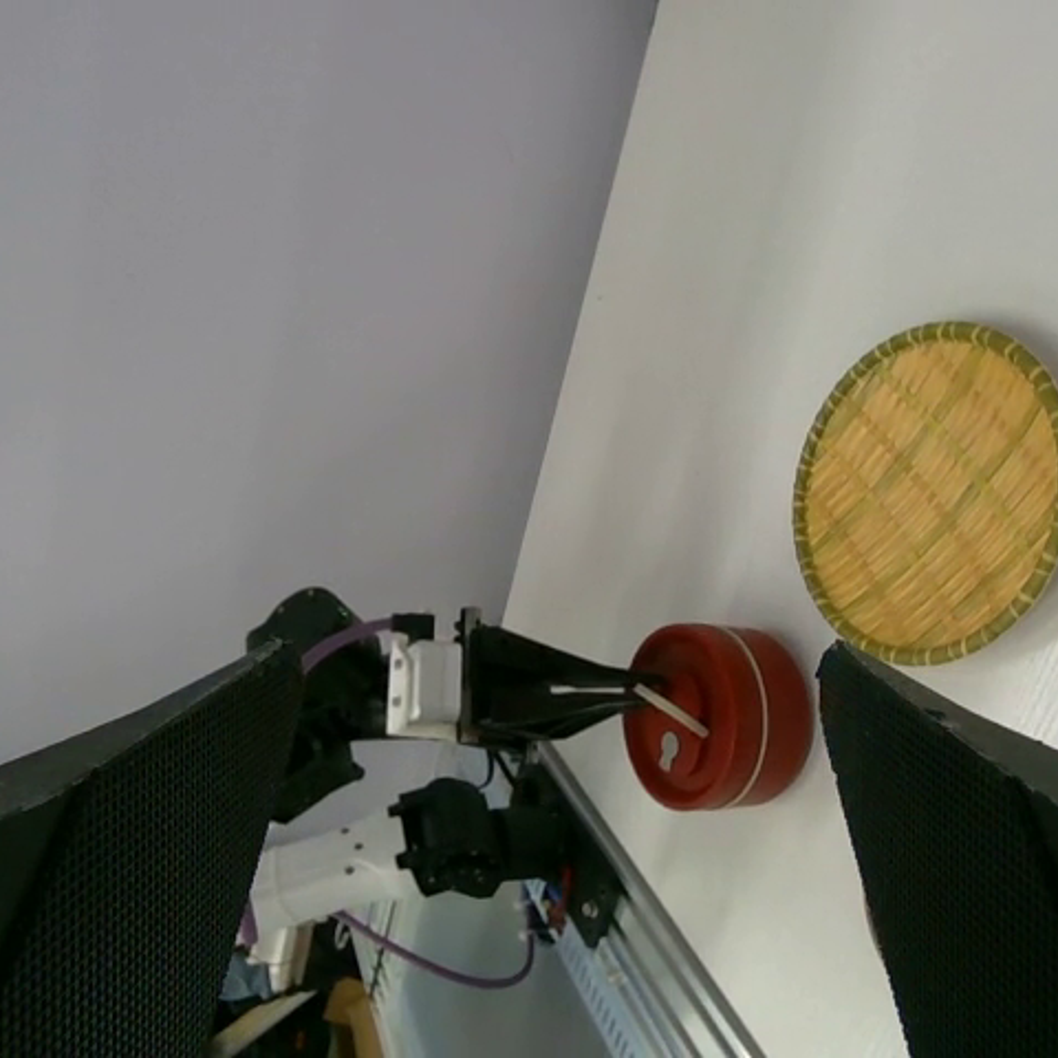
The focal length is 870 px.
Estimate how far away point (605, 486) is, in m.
0.78
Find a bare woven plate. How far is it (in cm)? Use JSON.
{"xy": [940, 474], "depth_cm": 45.0}
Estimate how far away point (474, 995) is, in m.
0.92
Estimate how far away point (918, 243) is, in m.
0.49
